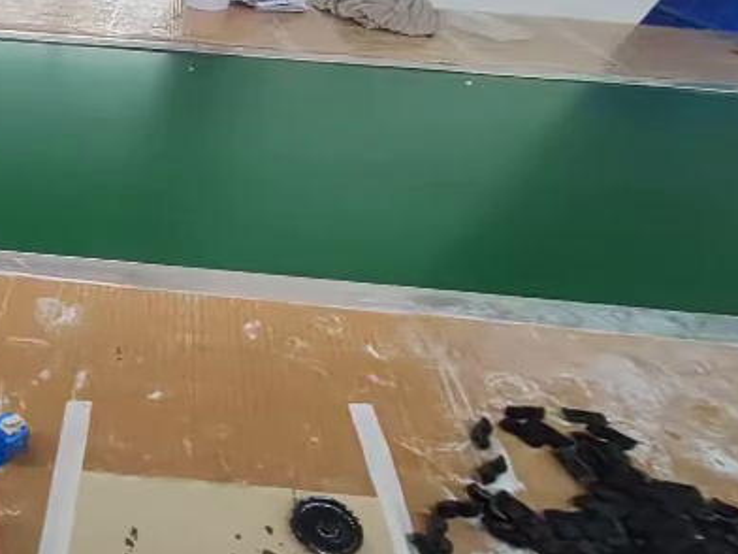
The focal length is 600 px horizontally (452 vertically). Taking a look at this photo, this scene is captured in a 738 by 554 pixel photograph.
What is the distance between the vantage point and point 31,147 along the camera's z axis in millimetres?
1111

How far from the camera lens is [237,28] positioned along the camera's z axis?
3.300 feet

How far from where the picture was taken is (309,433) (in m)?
0.408

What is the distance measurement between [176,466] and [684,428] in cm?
34.0

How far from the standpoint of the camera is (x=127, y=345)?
0.401 m

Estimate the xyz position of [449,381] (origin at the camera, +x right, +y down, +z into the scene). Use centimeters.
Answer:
(4.5, 9.0, 48.6)

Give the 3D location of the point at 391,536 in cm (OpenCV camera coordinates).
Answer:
(0.4, 17.6, 37.9)

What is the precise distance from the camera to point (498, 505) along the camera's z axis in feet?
1.377

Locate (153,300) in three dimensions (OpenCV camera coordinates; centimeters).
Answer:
(-14.9, 2.9, 44.0)

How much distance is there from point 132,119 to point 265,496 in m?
1.434

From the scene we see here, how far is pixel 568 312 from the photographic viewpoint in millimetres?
605

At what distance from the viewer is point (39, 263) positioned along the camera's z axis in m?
0.432

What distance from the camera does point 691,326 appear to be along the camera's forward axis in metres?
0.645

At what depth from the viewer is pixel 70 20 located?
843 mm
